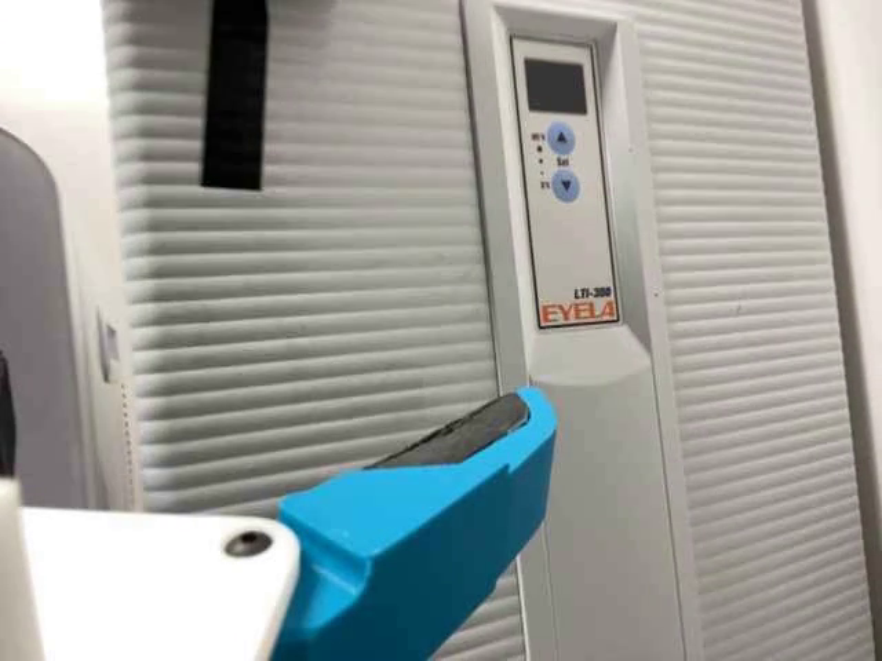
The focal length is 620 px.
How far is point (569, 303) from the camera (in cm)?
18.2
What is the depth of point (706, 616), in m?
0.19
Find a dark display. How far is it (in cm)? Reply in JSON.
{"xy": [558, 86], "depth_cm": 18.4}
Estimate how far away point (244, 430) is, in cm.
15.5
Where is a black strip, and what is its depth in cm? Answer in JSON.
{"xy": [234, 102], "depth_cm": 15.4}
